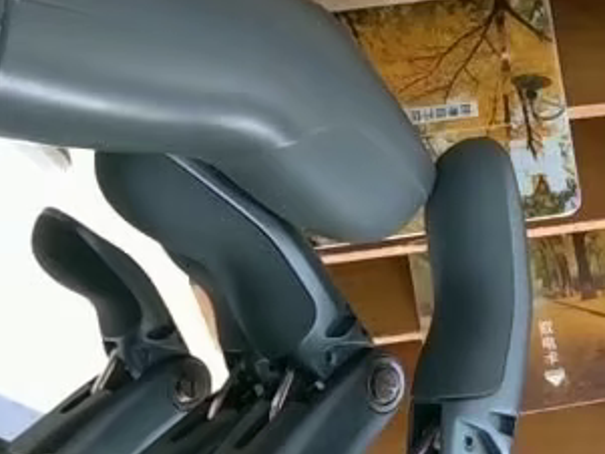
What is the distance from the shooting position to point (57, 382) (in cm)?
49.1

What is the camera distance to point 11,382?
486 mm

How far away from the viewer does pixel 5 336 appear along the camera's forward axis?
17.36 inches

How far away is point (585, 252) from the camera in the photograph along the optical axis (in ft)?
0.68
